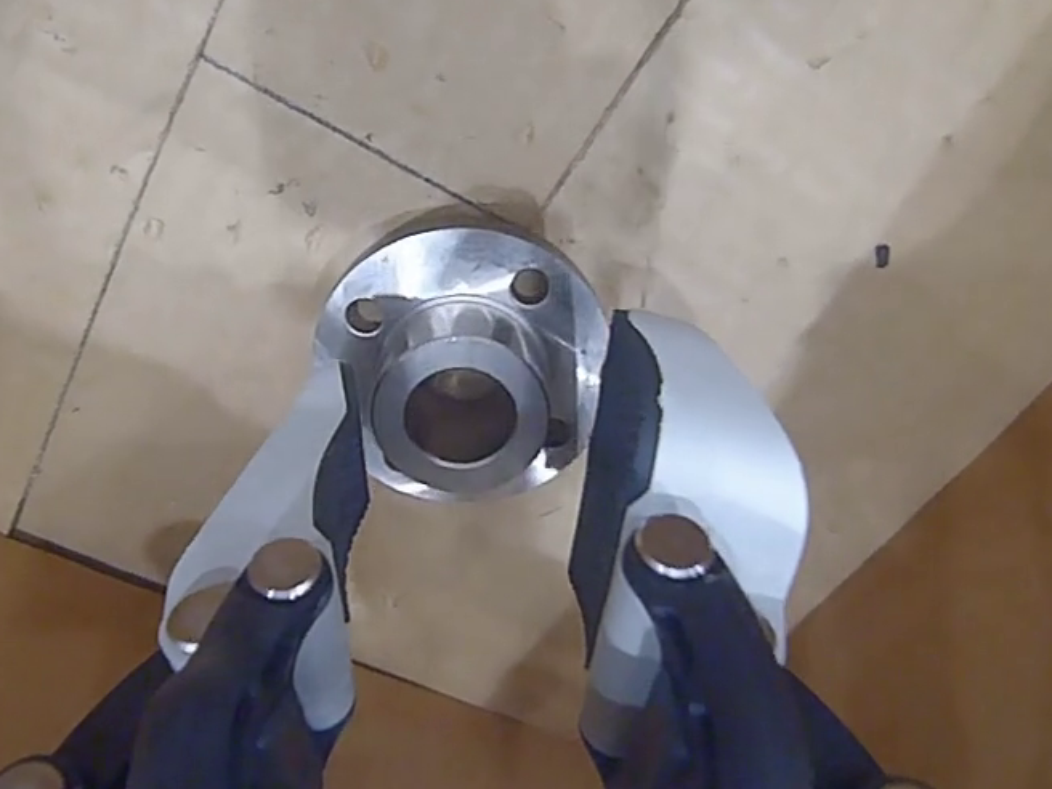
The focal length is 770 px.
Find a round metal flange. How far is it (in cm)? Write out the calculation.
Position in the image: (470, 337)
Endpoints: (416, 227), (527, 489)
Size in pixels = √((527 − 416)² + (489 − 227)²) = 285 px
Actual size ≈ 4.9 cm
Depth = focal length × actual size ÷ size in pixels = 770 × 4.9 ÷ 285 = 13.2 cm
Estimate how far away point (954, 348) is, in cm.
14.9
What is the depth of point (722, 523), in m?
0.095
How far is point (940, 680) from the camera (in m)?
0.149
